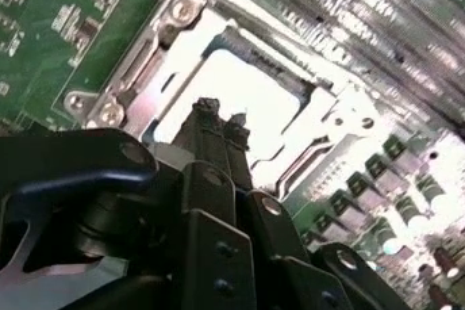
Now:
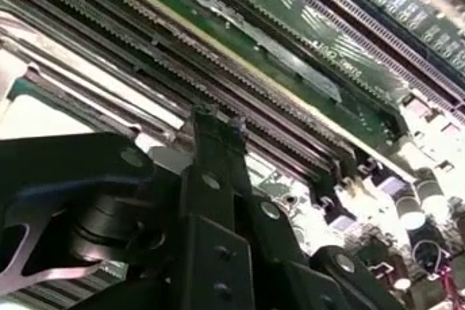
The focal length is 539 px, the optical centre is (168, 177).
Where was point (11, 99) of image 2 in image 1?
[205, 56]
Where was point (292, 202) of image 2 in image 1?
[434, 157]
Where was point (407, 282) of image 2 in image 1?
out of view
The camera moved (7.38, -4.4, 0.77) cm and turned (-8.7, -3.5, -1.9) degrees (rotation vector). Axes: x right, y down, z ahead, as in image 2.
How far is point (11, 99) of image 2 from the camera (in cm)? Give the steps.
In image 1: (205, 56)
Lens distortion: small
Corrected for the turn = (205, 56) rotated by (8.7, 3.5, 1.9) degrees = (247, -33)
Parallax in x = 247 − 11 = 236 px
Pixels from centre = 247 − 168 = 79 px
Depth = (focal length × move right − pixels from centre × move ahead) ÷ parallax = (539 × 7.38 − 79 × 0.77) ÷ 236 = (3977.82 − 60.83) ÷ 236 = 3916.99 ÷ 236 = 16.6 cm
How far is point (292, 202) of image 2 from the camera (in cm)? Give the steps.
In image 1: (434, 157)
Lens distortion: small
Corrected for the turn = (434, 157) rotated by (8.7, 3.5, 1.9) degrees = (483, 82)
Parallax in x = 483 − 292 = 191 px
Pixels from centre = 483 − 168 = 315 px
Depth = (focal length × move right − pixels from centre × move ahead) ÷ parallax = (539 × 7.38 − 315 × 0.77) ÷ 191 = (3977.82 − 242.55) ÷ 191 = 3735.27 ÷ 191 = 19.6 cm
